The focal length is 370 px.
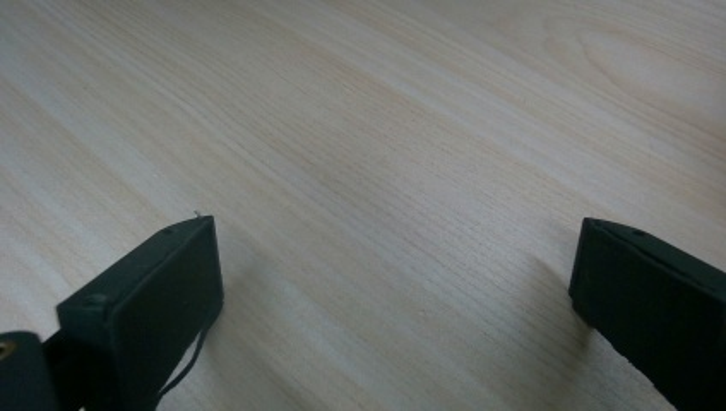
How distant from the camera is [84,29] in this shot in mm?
149

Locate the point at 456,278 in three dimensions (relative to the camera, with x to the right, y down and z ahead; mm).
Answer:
(26, 20, 102)

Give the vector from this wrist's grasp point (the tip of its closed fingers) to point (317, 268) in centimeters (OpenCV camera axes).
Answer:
(-2.1, 1.1, -0.8)

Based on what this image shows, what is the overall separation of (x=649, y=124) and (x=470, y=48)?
6.7 centimetres

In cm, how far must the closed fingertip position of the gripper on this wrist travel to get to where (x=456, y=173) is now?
2.7

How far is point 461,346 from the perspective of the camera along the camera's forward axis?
0.094m

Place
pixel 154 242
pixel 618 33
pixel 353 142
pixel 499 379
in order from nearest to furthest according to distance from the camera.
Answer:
1. pixel 154 242
2. pixel 499 379
3. pixel 353 142
4. pixel 618 33

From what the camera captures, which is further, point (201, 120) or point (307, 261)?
point (201, 120)

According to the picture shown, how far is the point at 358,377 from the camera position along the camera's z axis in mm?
91

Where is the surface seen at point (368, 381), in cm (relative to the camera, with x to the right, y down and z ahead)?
(0.2, 4.3, 9.1)

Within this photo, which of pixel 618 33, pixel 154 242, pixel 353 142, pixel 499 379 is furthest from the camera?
pixel 618 33

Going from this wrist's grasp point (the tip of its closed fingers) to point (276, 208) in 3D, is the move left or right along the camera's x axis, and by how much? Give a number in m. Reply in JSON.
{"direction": "left", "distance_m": 0.035}

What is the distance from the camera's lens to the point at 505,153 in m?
0.121

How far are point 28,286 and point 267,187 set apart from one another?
7.0cm

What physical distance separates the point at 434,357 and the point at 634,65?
0.429 ft

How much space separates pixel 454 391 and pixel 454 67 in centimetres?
10.8

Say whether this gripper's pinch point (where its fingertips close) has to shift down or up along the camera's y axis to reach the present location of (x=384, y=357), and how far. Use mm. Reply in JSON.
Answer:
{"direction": "down", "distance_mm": 32}

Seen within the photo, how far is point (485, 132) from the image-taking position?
0.124m

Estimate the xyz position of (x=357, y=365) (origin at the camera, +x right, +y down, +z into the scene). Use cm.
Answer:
(-0.1, 4.0, 9.3)

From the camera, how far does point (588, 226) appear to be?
8.1 cm

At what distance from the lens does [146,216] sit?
11.2 cm

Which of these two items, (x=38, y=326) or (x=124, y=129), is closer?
(x=38, y=326)

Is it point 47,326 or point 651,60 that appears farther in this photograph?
point 651,60

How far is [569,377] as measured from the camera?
0.299ft

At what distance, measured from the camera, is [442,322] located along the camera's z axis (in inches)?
3.82

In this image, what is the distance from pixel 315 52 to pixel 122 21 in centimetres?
8.3

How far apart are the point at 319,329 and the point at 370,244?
27mm
